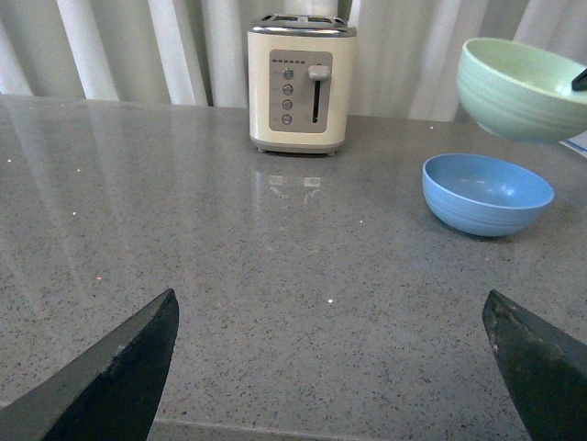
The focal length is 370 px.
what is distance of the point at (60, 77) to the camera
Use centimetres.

79.7 cm.

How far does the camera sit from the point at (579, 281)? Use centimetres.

33.8 cm.

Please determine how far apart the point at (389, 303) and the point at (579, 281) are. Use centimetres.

19.0 cm.

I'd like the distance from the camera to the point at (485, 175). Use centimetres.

45.8 cm.

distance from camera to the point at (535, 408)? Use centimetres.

8.2 cm.

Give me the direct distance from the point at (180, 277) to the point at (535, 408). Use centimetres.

29.0 cm.

